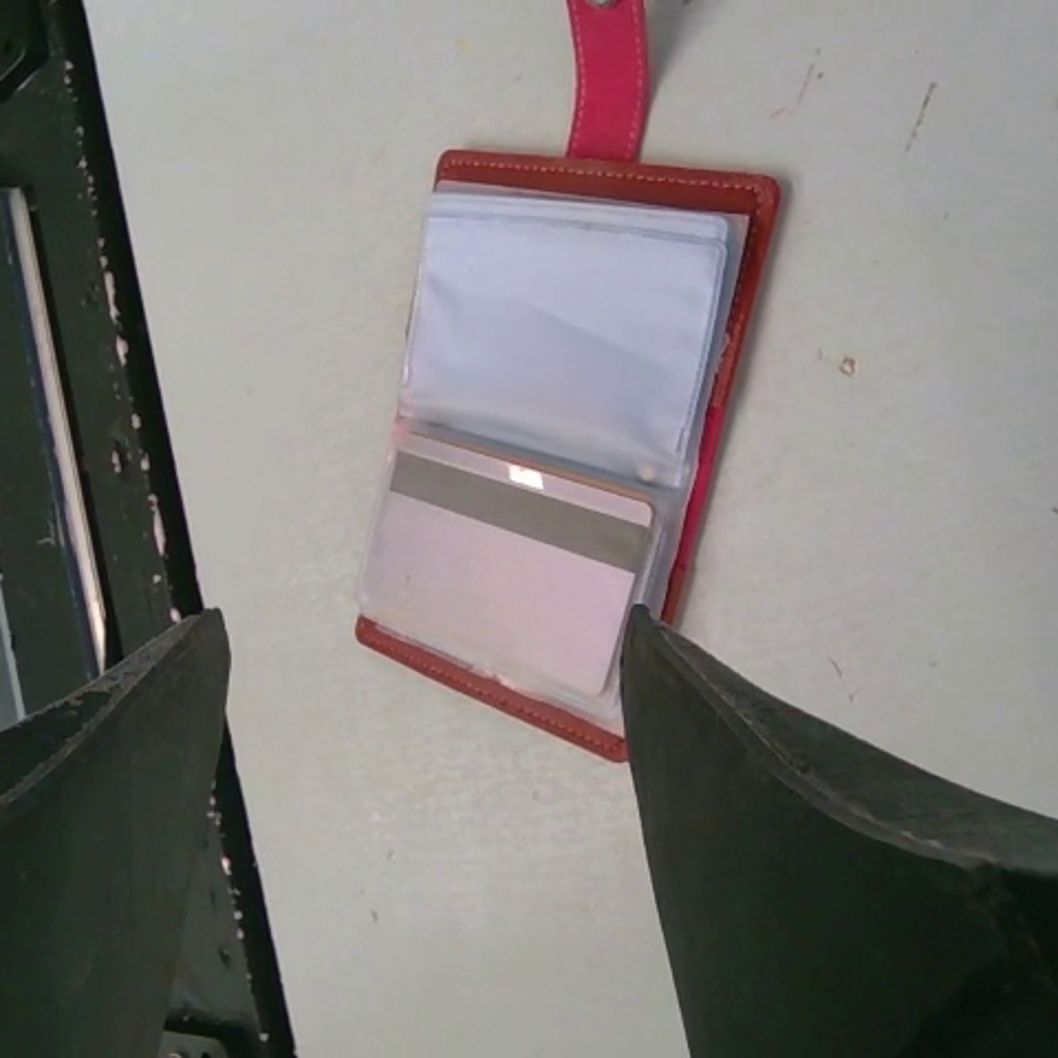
1. Length of the card holder @ x=556, y=439? I need it in m.
About 0.158 meters.
